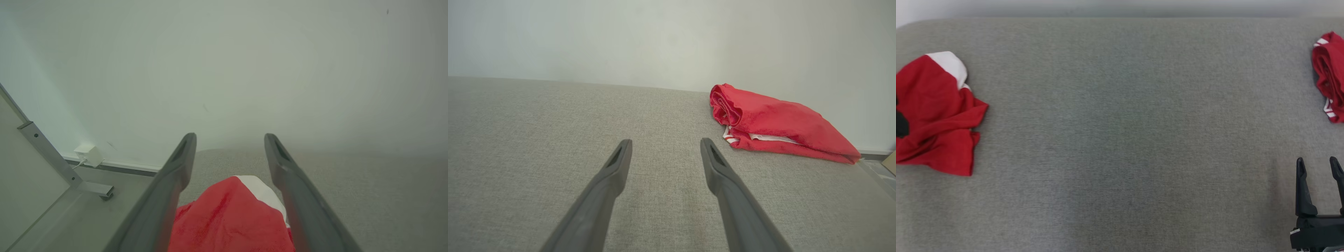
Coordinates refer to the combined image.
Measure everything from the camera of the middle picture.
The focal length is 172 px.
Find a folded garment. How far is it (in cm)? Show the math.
Location: (777, 122)
Edge pixels: (713, 111), (858, 150)
Span in the image = sqrt((858 - 713)**2 + (150 - 111)**2) = 150 px
Actual span ~ 22.2 cm
Depth = focal length * actual span / span in the image = 172 * 22.2 / 150 = 25.5 cm
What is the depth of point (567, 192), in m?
0.157
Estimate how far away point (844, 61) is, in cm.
49.5
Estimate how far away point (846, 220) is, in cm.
16.9
